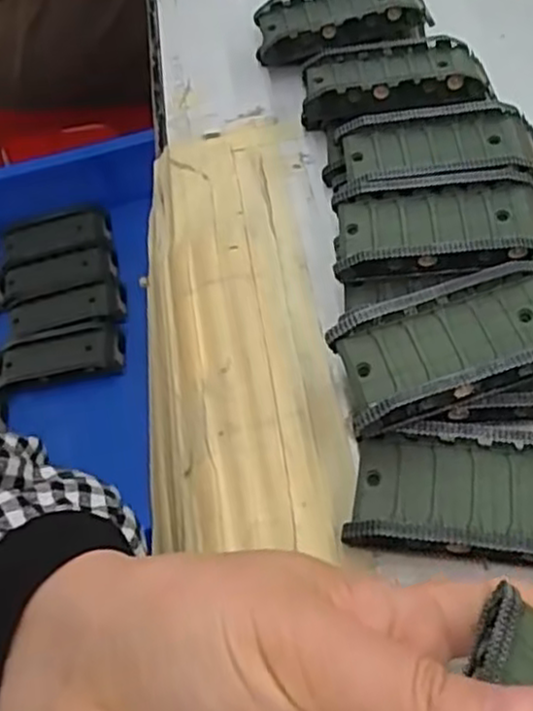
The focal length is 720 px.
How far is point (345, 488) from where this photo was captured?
0.274 m

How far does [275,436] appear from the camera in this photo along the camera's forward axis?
286mm

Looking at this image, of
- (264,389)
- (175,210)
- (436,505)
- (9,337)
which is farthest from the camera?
(9,337)

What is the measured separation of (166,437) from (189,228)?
0.341 ft

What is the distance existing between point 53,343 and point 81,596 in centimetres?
44.5

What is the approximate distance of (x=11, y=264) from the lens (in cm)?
67.9

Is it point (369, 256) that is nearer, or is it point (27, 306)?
point (369, 256)

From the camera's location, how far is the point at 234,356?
304 mm

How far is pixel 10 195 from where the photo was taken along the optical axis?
0.675 m

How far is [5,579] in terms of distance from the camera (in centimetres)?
22.7

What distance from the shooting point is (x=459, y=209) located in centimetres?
30.7

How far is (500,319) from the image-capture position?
0.882ft

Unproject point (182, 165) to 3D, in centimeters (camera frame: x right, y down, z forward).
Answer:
(-4.5, -10.0, 37.9)

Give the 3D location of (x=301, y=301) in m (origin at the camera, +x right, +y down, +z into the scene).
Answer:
(0.016, -0.024, 0.323)

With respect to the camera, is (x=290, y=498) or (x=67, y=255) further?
(x=67, y=255)

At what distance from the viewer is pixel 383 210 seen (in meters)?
0.315

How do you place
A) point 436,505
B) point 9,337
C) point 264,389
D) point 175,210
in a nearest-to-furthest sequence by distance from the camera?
point 436,505
point 264,389
point 175,210
point 9,337

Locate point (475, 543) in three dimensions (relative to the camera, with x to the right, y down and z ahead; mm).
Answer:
(69, 61, 242)

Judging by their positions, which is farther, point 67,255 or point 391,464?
point 67,255

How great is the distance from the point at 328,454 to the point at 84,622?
114 mm

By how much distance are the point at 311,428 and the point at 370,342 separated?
42mm

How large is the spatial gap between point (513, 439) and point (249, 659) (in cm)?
13.2

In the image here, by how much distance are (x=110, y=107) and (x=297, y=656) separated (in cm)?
87.8
